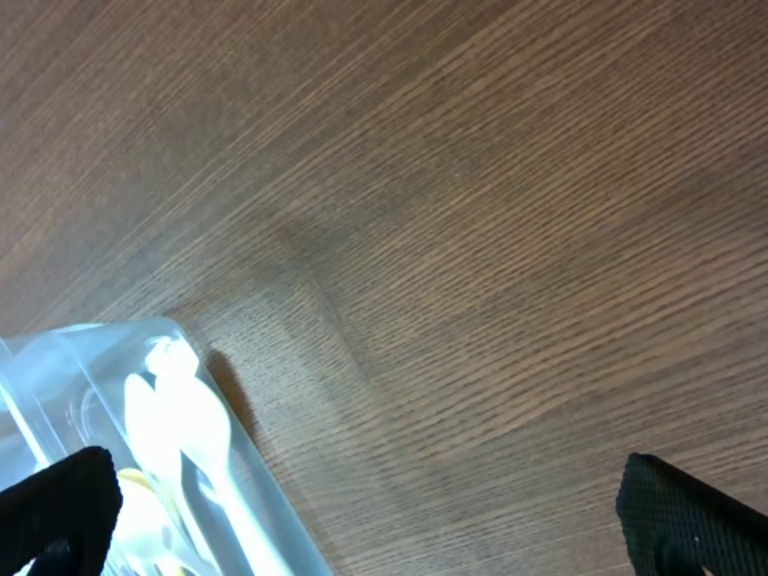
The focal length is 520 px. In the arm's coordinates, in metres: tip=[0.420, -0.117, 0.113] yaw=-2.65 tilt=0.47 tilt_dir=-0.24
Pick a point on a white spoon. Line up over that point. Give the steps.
White spoon: at (192, 407)
Going straight down, the gripper lands at: (478, 338)
Offset right in the picture ≈ -0.141 m
Offset up in the picture ≈ -0.048 m
Picture right, in the arm's axes = (cos(yaw), sin(yaw)) = (cos(-2.65), sin(-2.65)) = (-0.882, -0.472)
Picture up, in the arm's axes = (-sin(yaw), cos(yaw)) = (0.472, -0.882)
Move = offset right × picture right + offset up × picture up = -0.141 × (-0.882, -0.472) + (-0.048) × (0.472, -0.882) = (0.102, 0.109) m
Target = tip + move = (0.420, -0.117) + (0.102, 0.109) = (0.522, -0.008) m
Length of the move = √(0.102² + 0.109²) = 0.149 m
Lined up to begin with (within 0.02 m)? 0.149 ≥ 0.02, so no
